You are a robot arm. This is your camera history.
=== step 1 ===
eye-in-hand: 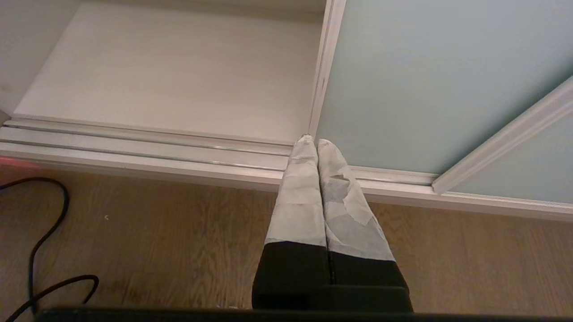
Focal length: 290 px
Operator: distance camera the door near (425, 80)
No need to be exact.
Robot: 442 mm.
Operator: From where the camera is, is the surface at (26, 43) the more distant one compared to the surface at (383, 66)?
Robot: Yep.
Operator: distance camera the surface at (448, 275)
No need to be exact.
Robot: 701 mm.
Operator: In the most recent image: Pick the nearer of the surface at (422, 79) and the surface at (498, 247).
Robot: The surface at (422, 79).
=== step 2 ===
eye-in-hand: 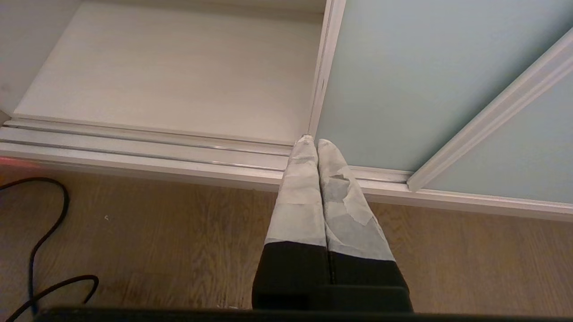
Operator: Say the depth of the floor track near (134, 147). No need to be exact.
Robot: 681 mm.
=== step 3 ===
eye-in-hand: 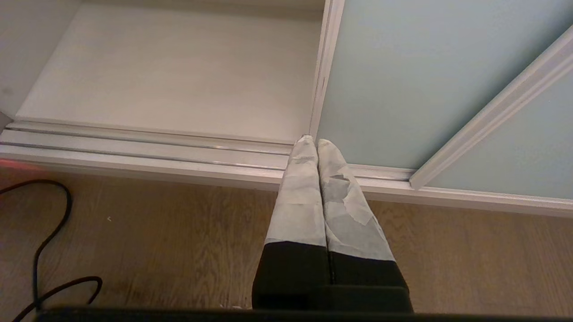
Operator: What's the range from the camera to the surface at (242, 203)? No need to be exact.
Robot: 694 mm.
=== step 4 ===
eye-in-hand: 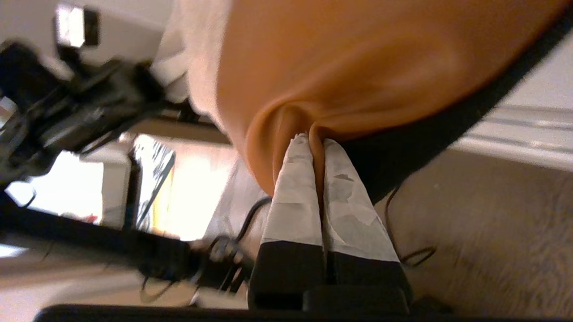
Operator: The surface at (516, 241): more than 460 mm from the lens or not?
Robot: Yep.
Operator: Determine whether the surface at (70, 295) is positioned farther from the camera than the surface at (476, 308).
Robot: Yep.
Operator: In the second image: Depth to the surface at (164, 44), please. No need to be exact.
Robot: 800 mm.
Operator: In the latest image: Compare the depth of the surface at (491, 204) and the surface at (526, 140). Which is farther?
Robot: The surface at (491, 204).
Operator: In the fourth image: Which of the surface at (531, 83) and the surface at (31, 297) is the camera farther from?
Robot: The surface at (31, 297).
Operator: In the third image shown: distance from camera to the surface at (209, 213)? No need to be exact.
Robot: 683 mm.
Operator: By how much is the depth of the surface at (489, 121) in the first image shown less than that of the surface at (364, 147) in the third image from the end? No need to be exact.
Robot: 132 mm.
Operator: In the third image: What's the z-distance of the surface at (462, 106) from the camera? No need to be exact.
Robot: 495 mm.
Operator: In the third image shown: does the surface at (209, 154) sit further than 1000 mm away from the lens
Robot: Nope.
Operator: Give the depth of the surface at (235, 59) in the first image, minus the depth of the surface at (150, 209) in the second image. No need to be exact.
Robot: 110 mm.
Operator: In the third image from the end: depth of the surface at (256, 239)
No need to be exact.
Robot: 660 mm.
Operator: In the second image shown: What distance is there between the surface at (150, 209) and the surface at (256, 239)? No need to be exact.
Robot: 260 mm.
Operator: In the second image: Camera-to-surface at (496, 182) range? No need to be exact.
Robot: 704 mm.
